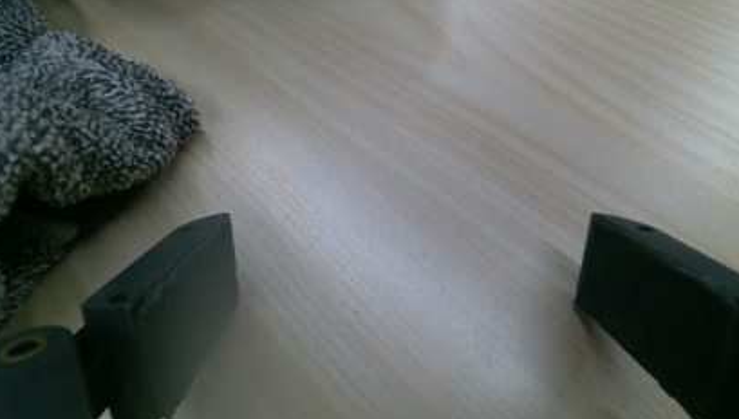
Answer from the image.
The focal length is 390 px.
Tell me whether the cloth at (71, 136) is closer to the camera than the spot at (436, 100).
yes
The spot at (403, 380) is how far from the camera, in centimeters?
Around 9.1 cm.
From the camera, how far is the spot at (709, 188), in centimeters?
11.3 cm from the camera.
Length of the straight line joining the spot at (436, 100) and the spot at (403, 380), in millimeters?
Estimated: 87 mm.
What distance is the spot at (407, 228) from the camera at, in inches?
Close to 4.3 in.
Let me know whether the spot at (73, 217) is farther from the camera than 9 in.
no
